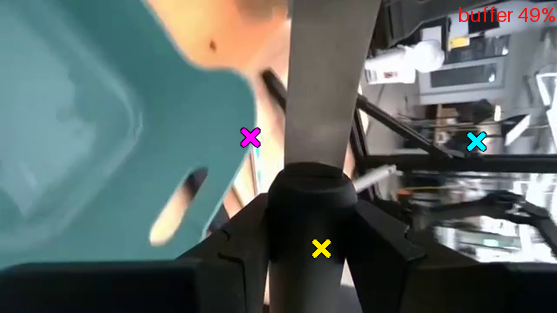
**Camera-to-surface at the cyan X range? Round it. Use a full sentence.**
The z-distance from the camera to the surface at the cyan X is 478 cm.

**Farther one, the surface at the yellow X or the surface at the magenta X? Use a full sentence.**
Measured from the camera, the farther of the surface at the yellow X and the surface at the magenta X is the surface at the magenta X.

